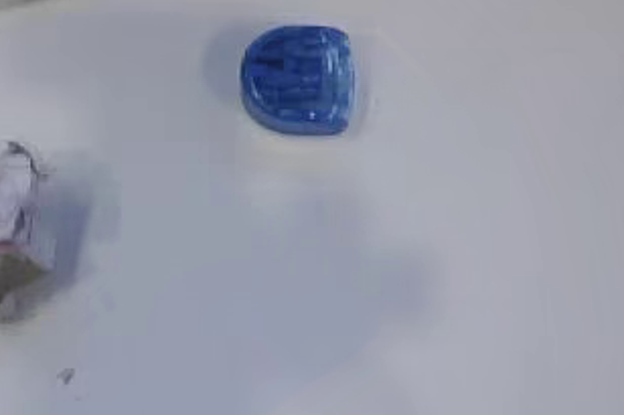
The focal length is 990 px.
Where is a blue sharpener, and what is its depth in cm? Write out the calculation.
Position in the image: (302, 79)
Endpoints: (240, 80), (355, 80)
Size in the image = 355 - 240 = 115 px
Actual size ≈ 4.0 cm
Depth = focal length · actual size / size in the image = 990 · 4.0 / 115 = 34.4 cm
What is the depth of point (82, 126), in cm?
36.1
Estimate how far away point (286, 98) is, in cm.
34.4
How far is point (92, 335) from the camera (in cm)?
34.6
